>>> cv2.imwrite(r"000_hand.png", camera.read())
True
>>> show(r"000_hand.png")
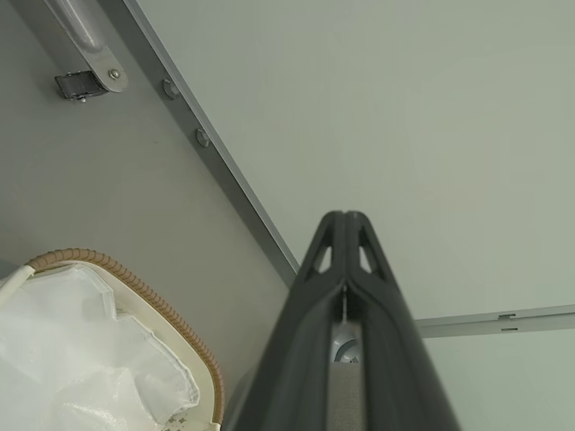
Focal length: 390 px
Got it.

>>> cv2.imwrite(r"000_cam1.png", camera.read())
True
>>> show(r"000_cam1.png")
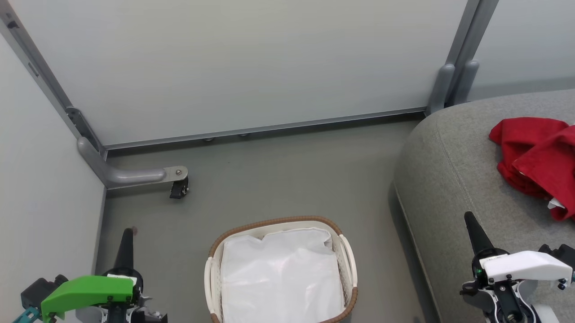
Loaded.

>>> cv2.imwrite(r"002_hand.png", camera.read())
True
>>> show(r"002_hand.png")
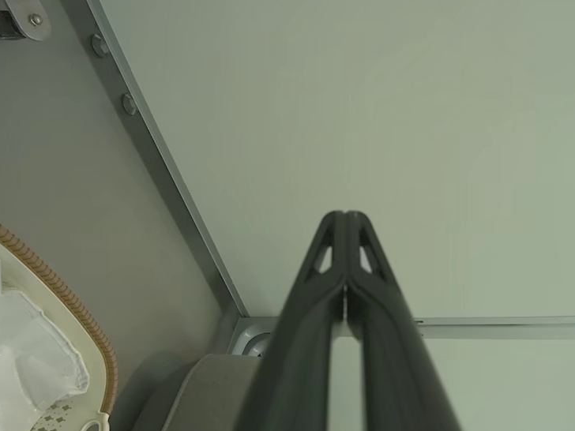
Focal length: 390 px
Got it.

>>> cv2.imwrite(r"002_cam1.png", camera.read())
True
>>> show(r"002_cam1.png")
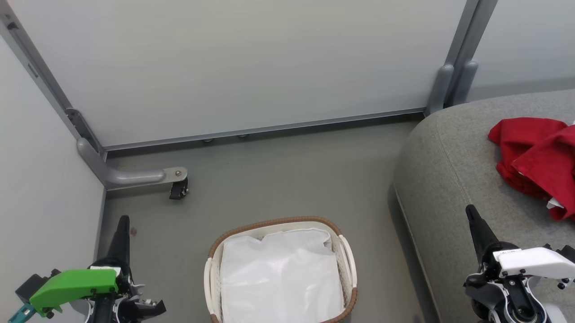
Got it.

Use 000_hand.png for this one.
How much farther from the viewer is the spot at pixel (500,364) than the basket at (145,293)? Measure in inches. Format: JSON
{"value_in": 18.1}
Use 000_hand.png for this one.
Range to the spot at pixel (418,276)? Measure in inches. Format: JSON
{"value_in": 30.9}
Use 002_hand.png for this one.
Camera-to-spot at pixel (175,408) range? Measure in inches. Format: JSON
{"value_in": 25.4}
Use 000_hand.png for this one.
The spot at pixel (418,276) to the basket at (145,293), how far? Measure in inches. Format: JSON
{"value_in": 21.8}
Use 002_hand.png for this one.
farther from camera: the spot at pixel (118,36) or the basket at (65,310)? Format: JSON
{"value": "spot at pixel (118,36)"}
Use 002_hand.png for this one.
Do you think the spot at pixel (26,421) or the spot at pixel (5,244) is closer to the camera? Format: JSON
{"value": "spot at pixel (5,244)"}
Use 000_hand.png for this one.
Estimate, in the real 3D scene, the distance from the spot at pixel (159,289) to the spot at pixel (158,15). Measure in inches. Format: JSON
{"value_in": 16.5}
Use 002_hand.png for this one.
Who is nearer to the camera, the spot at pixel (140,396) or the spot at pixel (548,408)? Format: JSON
{"value": "spot at pixel (140,396)"}
